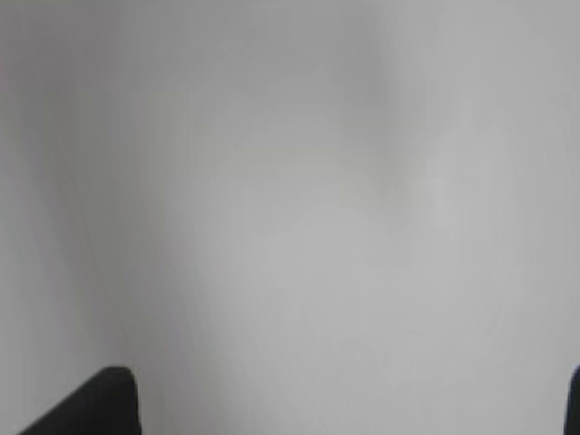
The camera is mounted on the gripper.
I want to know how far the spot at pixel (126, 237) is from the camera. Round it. 29 centimetres.
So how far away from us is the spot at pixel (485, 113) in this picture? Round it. 25 centimetres.
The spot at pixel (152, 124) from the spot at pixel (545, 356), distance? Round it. 18 centimetres.
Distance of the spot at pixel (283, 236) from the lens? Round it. 27 centimetres.
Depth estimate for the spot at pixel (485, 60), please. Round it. 24 centimetres.
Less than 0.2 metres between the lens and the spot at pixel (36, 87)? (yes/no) No.
